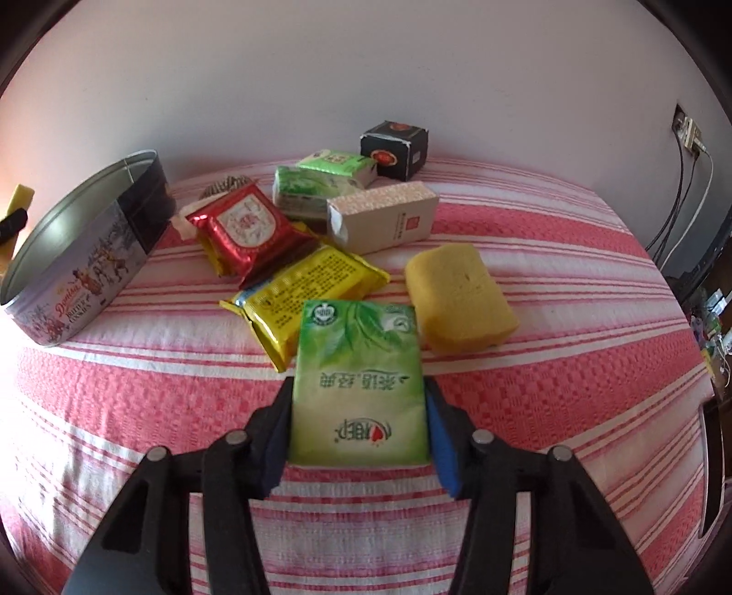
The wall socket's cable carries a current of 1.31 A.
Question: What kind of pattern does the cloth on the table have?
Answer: It has red or pink and white stripes.

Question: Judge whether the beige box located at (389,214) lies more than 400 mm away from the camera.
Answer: No

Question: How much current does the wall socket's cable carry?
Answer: It carries a current of 1.31 A.

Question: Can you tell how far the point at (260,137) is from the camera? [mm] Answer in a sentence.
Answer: The distance from the camera to the point at (260,137) is 275 mm.

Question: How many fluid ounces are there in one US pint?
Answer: 16 fluid ounces

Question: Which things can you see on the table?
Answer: There is a round metal tin, a few green packets, a red packet, a yellow packet, a black box, a pale pink box and a yellow sponge-like block.

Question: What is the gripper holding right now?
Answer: A green packet

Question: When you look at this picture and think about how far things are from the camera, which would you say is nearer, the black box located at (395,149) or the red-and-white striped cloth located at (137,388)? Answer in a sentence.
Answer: Between the black box located at (395,149) and the red-and-white striped cloth located at (137,388), the one that comes first in depth is the red-and-white striped cloth.

